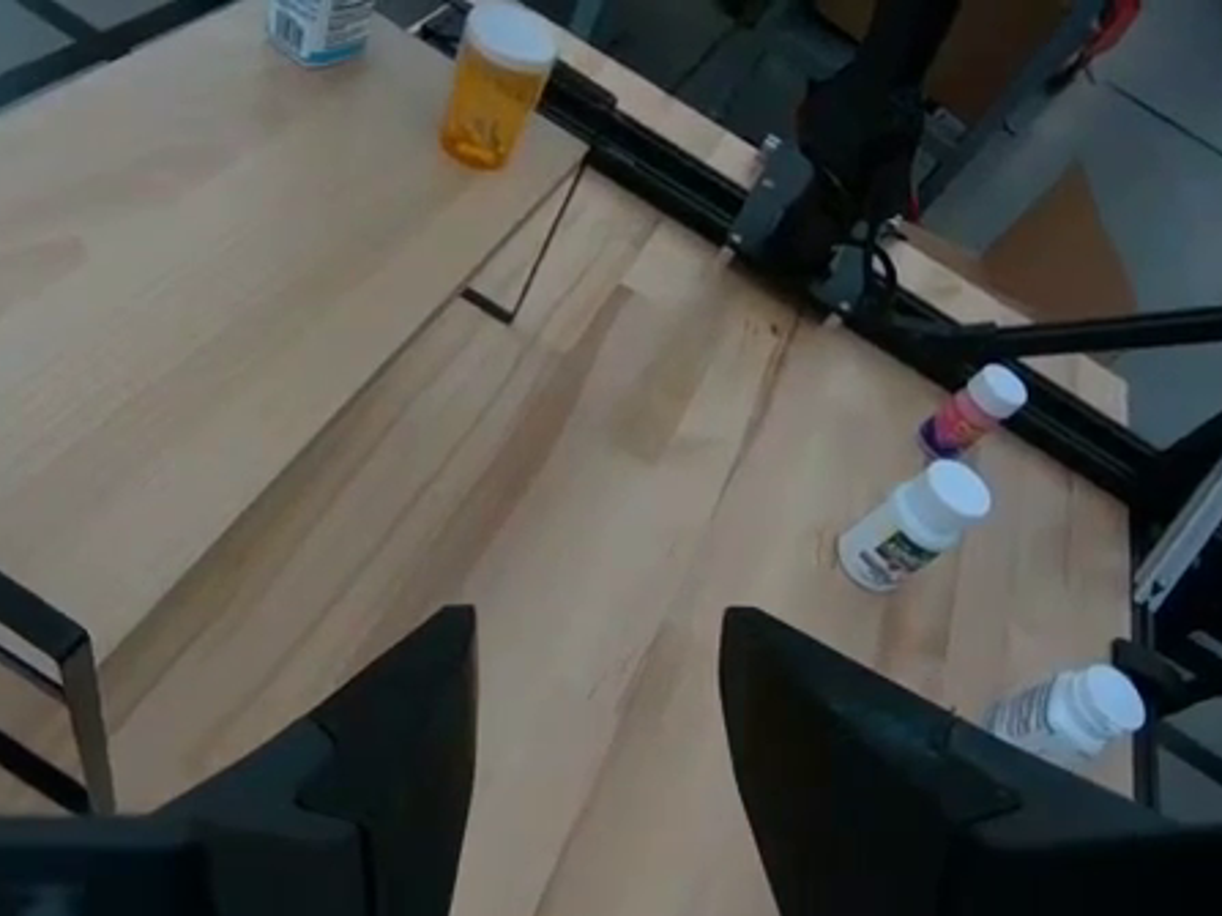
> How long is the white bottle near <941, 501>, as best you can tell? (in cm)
roughly 10.2 centimeters
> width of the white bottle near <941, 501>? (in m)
roughly 0.045 meters
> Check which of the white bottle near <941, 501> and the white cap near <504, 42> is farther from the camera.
the white bottle
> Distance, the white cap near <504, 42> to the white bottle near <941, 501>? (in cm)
roughly 36.1 centimeters
